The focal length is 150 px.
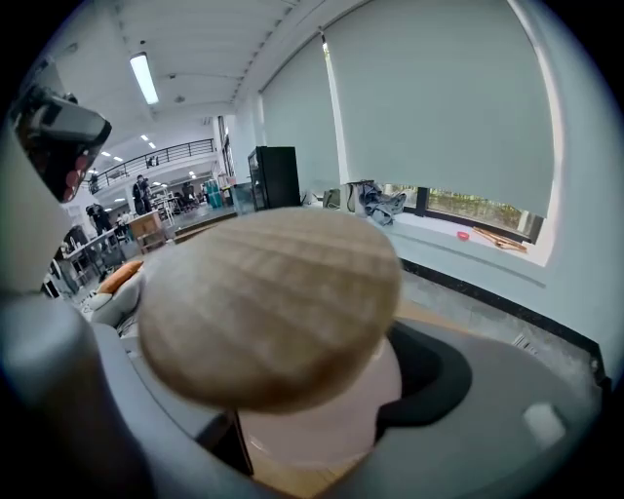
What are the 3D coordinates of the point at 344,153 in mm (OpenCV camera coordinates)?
(344, -975, 1385)

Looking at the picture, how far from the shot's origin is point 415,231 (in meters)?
0.890

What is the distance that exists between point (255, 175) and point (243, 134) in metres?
2.527

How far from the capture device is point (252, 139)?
2.477 metres

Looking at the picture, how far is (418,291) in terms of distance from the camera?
85.7cm

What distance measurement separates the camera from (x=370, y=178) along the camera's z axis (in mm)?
1280

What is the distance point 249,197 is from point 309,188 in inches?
52.06

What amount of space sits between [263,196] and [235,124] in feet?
11.319

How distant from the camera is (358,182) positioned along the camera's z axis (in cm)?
109.3

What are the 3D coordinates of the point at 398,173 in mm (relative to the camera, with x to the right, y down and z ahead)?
(712, -590, 1037)

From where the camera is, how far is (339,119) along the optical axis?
1.234m

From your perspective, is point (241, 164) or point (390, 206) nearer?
point (390, 206)

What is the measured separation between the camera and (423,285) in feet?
2.941

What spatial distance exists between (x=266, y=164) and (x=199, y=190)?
678.6cm

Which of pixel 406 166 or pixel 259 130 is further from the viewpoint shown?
pixel 259 130

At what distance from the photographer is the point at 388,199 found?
3.481 ft

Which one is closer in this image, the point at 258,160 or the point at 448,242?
the point at 448,242
